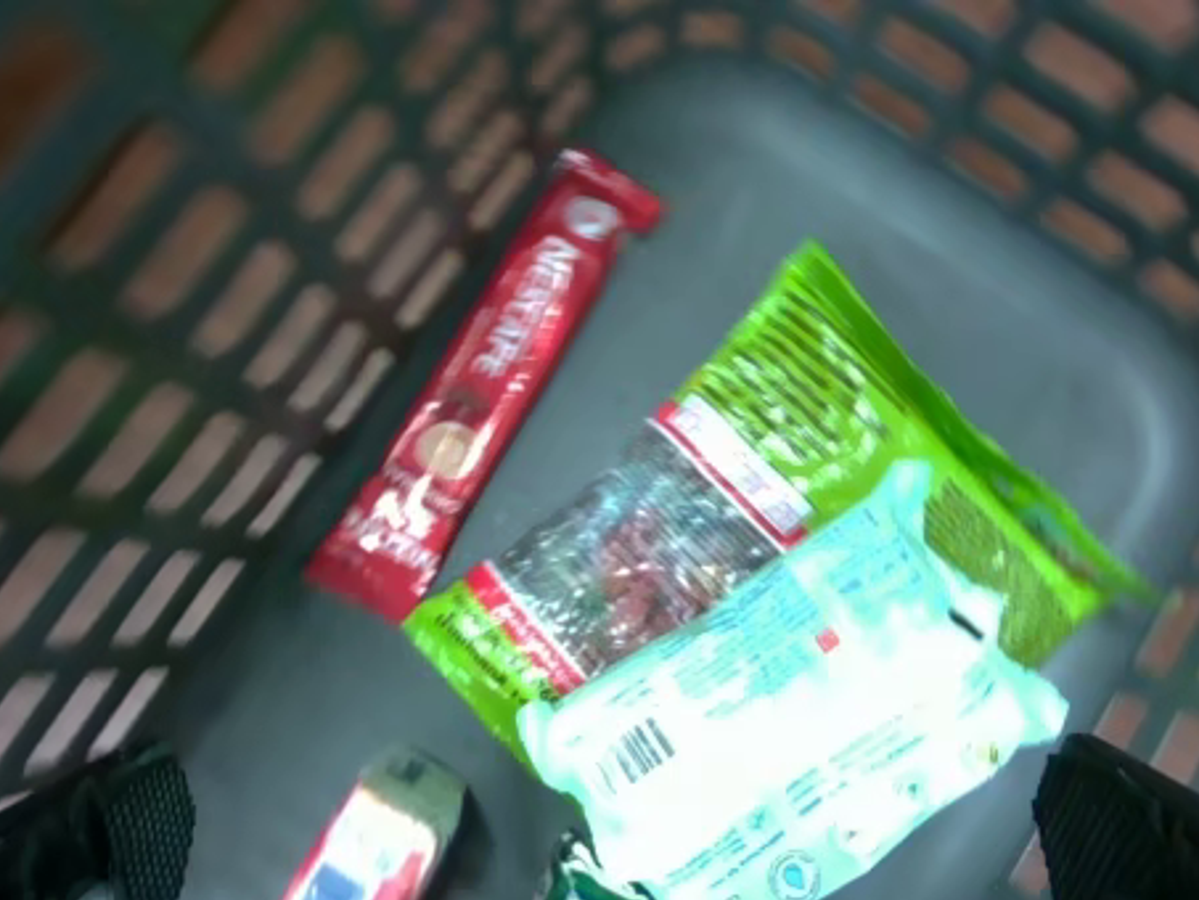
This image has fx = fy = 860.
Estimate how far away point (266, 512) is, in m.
0.23
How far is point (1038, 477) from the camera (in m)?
0.27
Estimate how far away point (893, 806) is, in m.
0.21
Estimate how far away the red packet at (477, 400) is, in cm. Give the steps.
True size ~ 15.5 cm
Opposite edges: (356, 599), (617, 172)
Size in pixels = sqrt((617 - 356)**2 + (599 - 172)**2) = 500 px
Depth = focal length * true size / size in pixels = 860 * 15.5 / 500 = 26.7 cm
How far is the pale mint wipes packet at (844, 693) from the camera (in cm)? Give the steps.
True size ~ 12.3 cm
Opposite edges: (601, 853), (995, 594)
Size in pixels = sqrt((995 - 601)**2 + (853 - 594)**2) = 472 px
Depth = focal length * true size / size in pixels = 860 * 12.3 / 472 = 22.4 cm
